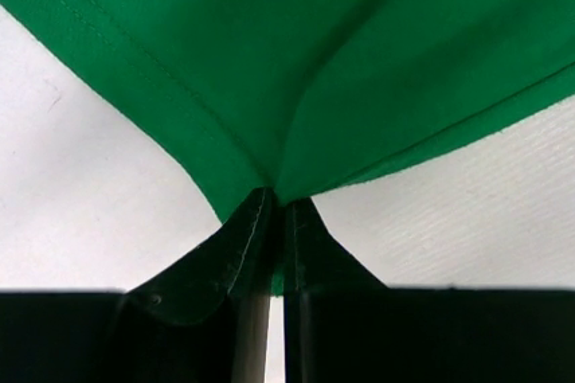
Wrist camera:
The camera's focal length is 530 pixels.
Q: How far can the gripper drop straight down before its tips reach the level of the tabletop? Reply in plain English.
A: The drop is 2.3 cm.
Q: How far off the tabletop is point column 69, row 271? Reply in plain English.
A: It's 0.0 cm up.
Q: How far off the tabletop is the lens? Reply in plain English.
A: It's 14.0 cm up.
